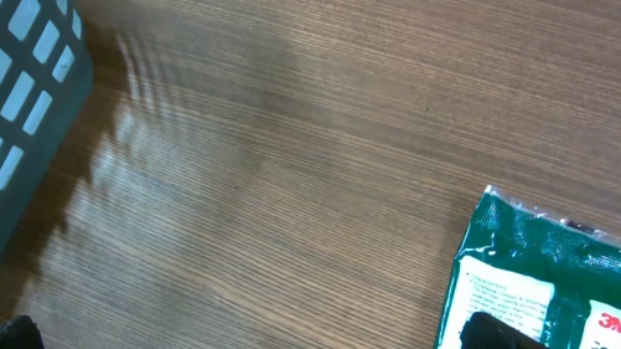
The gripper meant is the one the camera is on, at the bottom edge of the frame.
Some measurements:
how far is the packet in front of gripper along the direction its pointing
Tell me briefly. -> Roughly 120 millimetres ahead of the tips.
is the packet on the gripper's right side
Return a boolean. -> True
